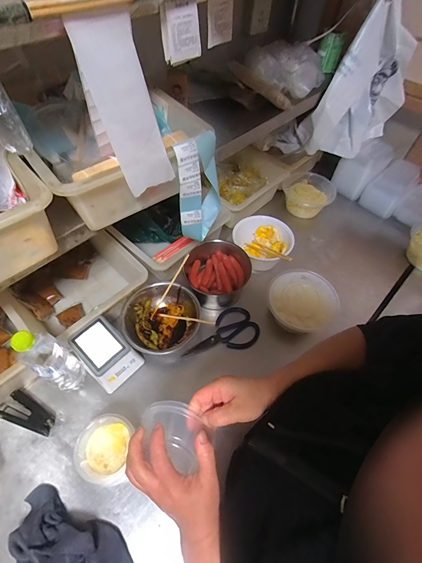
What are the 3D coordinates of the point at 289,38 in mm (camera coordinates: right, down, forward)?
(257, -798, 934)

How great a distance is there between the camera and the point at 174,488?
32.0 centimetres

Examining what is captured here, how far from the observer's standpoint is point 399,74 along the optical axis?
786mm

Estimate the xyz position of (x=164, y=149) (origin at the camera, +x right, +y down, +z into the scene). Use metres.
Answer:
(-0.070, -0.197, 0.425)

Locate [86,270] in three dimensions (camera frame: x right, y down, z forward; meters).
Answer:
(-0.349, -0.031, 0.796)

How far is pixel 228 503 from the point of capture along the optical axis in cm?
33.7

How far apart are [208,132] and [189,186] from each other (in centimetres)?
9.1

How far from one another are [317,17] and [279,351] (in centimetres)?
96.9

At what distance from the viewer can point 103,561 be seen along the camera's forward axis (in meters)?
0.461

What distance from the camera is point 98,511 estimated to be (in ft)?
1.671

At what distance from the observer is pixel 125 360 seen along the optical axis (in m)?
0.619

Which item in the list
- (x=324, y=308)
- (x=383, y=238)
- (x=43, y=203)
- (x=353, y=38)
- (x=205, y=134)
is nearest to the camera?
(x=43, y=203)

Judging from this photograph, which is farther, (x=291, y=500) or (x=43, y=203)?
(x=43, y=203)

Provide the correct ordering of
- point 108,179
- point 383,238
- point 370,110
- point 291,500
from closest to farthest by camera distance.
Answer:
point 291,500 < point 108,179 < point 370,110 < point 383,238

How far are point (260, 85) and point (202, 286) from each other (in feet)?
1.709

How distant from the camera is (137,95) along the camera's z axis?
0.381 meters

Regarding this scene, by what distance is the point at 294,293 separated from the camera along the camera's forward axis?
2.291 ft

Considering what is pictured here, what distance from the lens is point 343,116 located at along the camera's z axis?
854 mm

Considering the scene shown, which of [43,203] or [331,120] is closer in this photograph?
[43,203]

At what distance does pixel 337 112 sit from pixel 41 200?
33.99 inches

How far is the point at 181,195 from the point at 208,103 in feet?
1.480

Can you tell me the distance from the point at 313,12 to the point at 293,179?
46.1 cm

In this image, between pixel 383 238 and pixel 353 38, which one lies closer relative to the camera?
pixel 353 38
